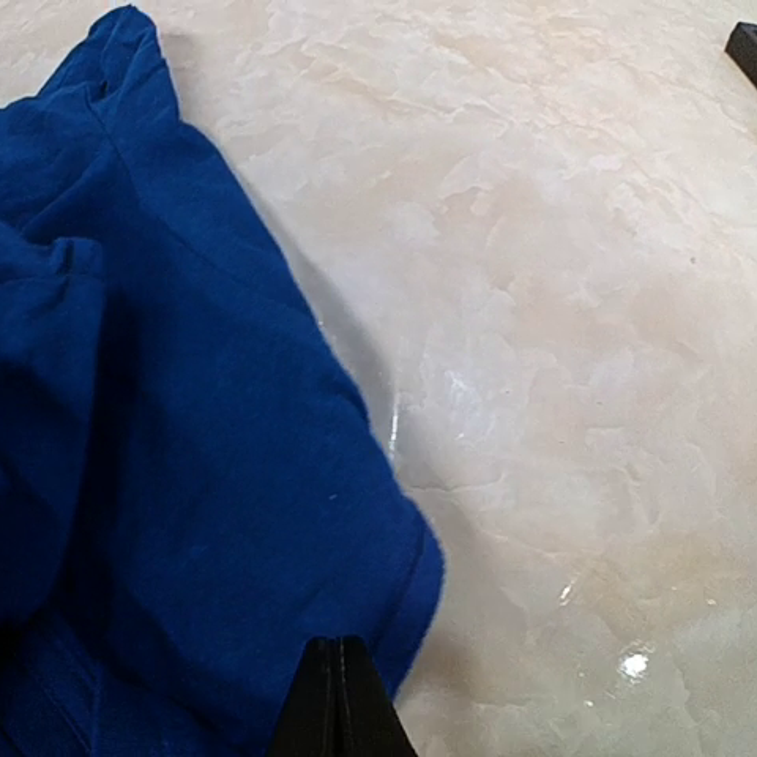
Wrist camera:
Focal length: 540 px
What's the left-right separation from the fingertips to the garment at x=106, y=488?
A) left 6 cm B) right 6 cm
A
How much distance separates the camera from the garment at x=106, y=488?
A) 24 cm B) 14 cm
B
